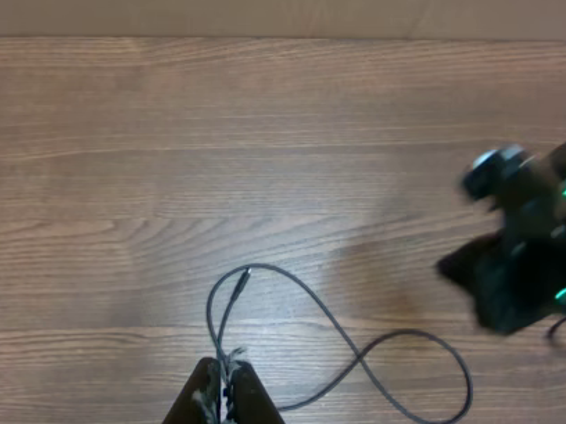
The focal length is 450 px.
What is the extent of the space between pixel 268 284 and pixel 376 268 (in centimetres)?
13.3

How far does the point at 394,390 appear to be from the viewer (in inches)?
20.34

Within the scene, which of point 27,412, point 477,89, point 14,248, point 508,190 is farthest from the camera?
point 477,89

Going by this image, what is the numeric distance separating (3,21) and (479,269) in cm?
59.8

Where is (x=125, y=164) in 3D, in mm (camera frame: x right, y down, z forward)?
(-193, -59, 535)

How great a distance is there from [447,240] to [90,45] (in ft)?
1.71

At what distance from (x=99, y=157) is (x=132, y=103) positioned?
0.08m

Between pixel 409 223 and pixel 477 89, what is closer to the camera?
pixel 409 223

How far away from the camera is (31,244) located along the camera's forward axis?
1.594ft

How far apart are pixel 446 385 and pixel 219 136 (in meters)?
0.40

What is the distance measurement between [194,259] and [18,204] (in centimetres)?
21.8

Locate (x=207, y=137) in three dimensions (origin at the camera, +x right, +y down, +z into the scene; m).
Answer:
(-0.096, -0.093, 0.564)

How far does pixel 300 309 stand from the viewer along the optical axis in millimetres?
523

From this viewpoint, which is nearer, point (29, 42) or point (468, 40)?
point (29, 42)

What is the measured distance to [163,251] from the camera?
20.18 inches

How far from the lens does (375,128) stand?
611mm

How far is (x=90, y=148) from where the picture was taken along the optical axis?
20.94 inches

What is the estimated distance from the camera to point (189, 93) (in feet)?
1.90

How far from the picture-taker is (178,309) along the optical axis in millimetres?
496

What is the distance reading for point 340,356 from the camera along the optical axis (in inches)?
20.32

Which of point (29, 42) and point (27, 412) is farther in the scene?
point (29, 42)

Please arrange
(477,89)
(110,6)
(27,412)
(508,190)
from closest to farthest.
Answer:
1. (508,190)
2. (27,412)
3. (110,6)
4. (477,89)

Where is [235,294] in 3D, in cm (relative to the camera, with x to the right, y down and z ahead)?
(-5.6, 9.5, 51.3)
